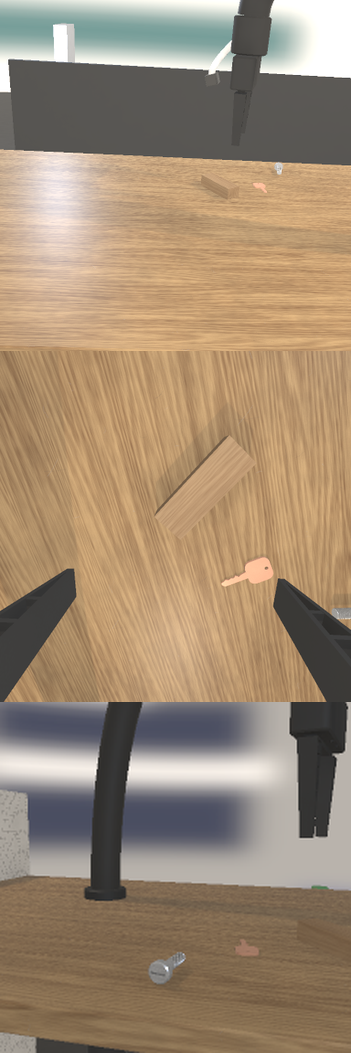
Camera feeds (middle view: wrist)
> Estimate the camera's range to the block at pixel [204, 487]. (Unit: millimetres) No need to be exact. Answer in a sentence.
The block at pixel [204, 487] lies at roughly 222 mm from the camera.
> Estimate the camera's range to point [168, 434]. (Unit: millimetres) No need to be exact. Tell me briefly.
Point [168, 434] lies at roughly 235 mm from the camera.
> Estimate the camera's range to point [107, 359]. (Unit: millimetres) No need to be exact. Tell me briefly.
Point [107, 359] lies at roughly 218 mm from the camera.
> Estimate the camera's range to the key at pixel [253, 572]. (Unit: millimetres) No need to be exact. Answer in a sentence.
The key at pixel [253, 572] lies at roughly 271 mm from the camera.
